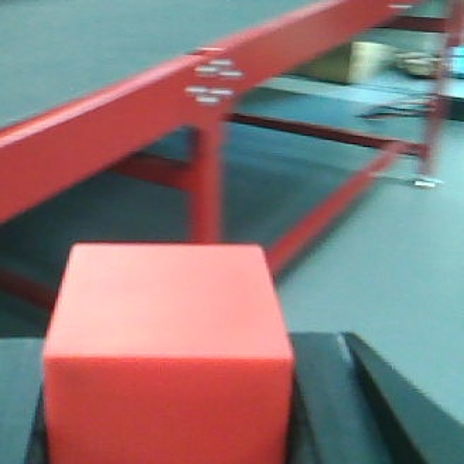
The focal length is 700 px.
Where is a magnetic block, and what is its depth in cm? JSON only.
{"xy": [169, 401], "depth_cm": 9.7}
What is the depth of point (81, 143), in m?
0.94
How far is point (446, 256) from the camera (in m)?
2.44
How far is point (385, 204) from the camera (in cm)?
285.8
